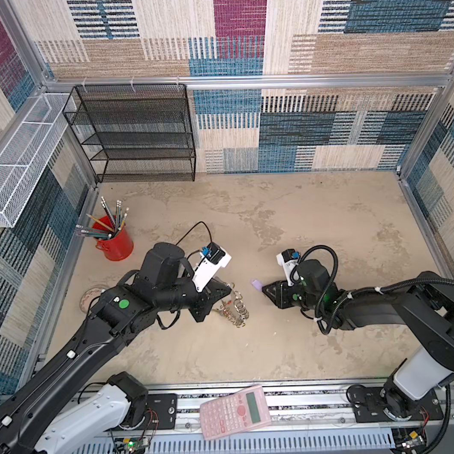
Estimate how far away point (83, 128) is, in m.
1.09
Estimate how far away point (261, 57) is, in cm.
92.1
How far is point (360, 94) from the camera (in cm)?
102.5
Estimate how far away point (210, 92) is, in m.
1.01
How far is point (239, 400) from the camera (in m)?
0.76
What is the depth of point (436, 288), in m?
0.51
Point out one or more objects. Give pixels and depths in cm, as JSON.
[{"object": "pink calculator", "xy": [246, 410], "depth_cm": 74.0}, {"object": "black wire mesh shelf", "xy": [144, 132], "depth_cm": 111.5}, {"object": "red pencil cup", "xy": [115, 240], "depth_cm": 92.4}]
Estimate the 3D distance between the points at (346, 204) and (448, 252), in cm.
34.4
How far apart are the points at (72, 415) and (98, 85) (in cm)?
81.1
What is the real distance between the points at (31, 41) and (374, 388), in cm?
123.7
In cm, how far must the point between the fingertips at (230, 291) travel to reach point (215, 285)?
7.3
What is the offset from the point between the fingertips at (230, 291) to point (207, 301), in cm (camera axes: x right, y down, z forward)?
-4.0, -0.9, -10.3
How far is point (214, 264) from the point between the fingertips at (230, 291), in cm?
12.1
